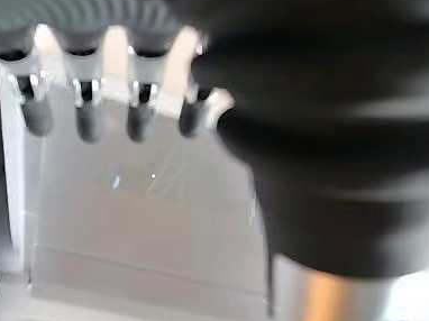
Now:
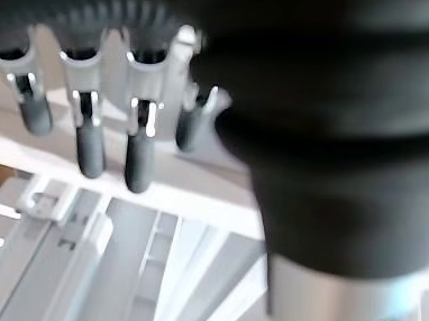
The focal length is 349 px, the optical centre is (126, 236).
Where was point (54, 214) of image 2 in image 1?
out of view
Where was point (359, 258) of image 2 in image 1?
on the gripper
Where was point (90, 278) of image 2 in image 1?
out of view
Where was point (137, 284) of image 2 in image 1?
out of view
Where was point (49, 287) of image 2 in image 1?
out of view
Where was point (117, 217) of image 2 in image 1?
out of view
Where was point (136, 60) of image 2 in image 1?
on the gripper
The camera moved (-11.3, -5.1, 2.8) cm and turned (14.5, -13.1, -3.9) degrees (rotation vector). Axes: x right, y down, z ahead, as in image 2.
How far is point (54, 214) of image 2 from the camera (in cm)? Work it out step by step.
In image 1: out of view, so can't triangulate
Depth by eye ≈ 29.6 cm
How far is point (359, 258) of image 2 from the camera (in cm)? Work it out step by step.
In image 1: it moves with the camera, so can't triangulate
Depth by eye ≈ 6.4 cm
